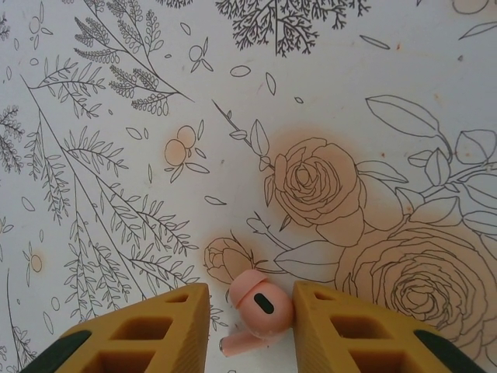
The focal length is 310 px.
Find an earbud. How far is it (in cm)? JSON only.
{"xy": [265, 306], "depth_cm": 8.9}
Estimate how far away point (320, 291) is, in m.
0.083
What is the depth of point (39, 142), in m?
0.148
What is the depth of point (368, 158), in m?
0.087
